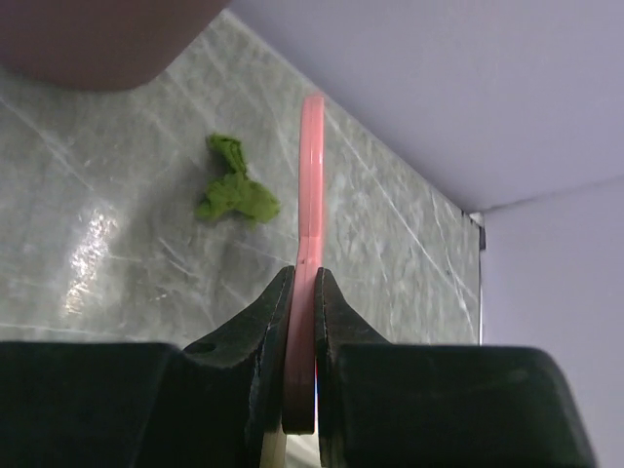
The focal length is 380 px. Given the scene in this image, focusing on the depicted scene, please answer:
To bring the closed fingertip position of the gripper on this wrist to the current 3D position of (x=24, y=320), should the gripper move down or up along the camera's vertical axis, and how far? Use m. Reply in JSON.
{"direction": "down", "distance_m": 0.029}

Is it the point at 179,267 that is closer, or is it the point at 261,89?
the point at 179,267

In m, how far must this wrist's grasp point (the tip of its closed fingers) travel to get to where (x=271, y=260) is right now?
0.175

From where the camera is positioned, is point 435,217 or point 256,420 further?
point 435,217

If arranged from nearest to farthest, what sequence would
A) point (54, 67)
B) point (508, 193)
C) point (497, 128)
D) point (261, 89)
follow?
point (54, 67) → point (261, 89) → point (497, 128) → point (508, 193)

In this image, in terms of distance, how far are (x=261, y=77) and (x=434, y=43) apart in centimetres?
17.4

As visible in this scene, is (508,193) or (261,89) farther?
(508,193)

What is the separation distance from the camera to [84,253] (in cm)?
22.8

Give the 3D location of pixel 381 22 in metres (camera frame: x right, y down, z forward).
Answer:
(0.060, -0.201, 0.366)

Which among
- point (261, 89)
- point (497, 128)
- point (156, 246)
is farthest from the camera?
point (497, 128)

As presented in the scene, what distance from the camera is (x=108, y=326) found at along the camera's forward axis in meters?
0.229

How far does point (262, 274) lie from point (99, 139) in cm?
15.0

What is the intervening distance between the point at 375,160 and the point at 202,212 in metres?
0.237

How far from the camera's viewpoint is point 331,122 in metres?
0.409

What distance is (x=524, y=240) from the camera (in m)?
0.582

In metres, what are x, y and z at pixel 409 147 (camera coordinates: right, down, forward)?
(0.124, -0.115, 0.525)

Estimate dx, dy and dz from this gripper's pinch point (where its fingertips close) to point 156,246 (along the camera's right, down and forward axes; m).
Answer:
(-0.105, -0.009, 0.109)

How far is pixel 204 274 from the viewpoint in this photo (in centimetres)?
27.8

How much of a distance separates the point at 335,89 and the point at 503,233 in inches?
14.29

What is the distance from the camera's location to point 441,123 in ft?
1.552

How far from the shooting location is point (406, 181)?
48.8 centimetres

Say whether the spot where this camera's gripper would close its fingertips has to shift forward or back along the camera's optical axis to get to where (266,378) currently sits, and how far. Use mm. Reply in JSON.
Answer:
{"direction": "back", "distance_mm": 87}

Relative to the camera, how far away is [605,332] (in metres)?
0.462

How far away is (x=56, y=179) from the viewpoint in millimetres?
225

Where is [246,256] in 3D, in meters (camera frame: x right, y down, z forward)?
(-0.058, 0.020, 0.304)

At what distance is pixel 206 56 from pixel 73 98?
0.379 feet

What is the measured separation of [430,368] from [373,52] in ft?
1.371
